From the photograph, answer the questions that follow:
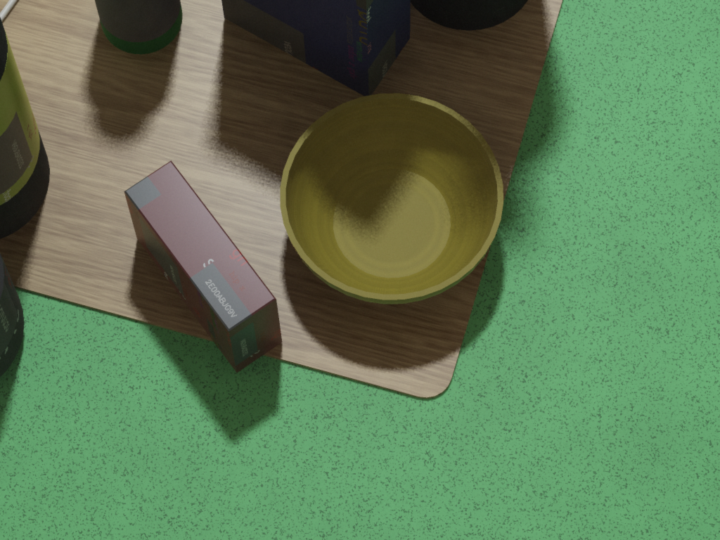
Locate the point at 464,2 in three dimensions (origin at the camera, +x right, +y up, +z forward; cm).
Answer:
(5.5, 14.2, 129.8)

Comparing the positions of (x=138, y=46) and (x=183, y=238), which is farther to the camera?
(x=138, y=46)

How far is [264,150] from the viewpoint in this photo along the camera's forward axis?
1306 millimetres

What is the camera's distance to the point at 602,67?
1322 millimetres

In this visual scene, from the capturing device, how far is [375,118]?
128.1 cm

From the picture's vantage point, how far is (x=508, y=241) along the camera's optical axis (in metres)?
1.287

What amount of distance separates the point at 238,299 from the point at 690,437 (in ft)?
0.796

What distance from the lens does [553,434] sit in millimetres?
1250

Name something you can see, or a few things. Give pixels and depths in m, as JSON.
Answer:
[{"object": "bowl", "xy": [391, 198], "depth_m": 1.290}]

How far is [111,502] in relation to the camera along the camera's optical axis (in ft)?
4.070

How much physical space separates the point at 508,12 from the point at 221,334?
0.247 metres

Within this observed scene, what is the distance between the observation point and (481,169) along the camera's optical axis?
126.9 centimetres

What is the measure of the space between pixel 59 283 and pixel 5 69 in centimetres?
15.7

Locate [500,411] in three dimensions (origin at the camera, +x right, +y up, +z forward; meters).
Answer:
(0.072, -0.073, 1.254)

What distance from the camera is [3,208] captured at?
1259mm

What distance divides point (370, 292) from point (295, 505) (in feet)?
0.375

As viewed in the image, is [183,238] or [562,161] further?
[562,161]

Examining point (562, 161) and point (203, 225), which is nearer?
point (203, 225)
